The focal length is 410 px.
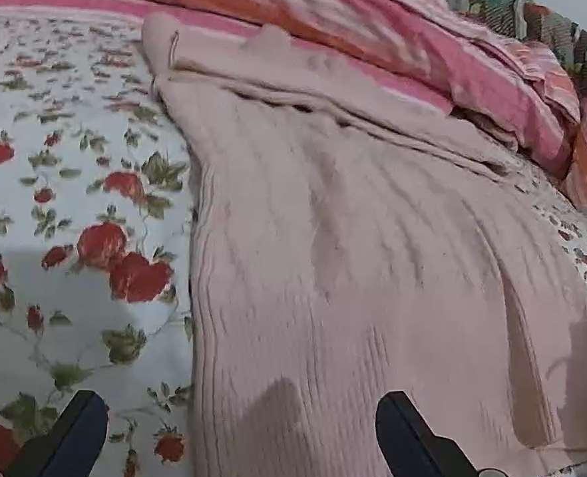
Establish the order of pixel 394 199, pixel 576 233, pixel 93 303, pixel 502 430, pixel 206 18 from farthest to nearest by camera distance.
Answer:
pixel 206 18
pixel 576 233
pixel 394 199
pixel 502 430
pixel 93 303

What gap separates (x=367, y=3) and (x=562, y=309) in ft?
1.56

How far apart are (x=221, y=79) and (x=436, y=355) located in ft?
0.77

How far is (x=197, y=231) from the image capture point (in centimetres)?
17.2

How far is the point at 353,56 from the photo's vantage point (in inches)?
22.92

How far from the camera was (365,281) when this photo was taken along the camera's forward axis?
0.19 metres

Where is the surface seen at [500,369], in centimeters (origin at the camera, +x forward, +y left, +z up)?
(20.1, -11.9, -6.9)

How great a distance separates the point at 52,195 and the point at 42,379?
0.08 m

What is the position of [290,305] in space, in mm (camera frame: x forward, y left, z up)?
(168, 1, -27)

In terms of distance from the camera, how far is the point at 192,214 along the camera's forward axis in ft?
0.59

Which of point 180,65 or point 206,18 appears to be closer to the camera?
point 180,65

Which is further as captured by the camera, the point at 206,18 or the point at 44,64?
the point at 206,18

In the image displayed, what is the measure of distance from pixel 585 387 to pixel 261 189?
0.886 feet

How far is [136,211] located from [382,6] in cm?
52.3

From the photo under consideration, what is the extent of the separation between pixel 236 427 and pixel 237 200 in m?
0.10

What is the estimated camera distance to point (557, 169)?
0.73 metres

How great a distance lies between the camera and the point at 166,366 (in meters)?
0.14

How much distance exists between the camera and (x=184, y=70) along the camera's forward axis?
11.02 inches

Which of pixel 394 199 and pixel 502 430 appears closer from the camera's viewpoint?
pixel 502 430

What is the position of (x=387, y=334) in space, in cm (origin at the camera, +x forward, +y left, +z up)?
(18.0, -4.4, -4.3)

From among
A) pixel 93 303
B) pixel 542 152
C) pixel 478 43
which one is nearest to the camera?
pixel 93 303

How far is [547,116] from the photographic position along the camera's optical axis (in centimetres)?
65.8

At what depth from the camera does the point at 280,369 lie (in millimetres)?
150
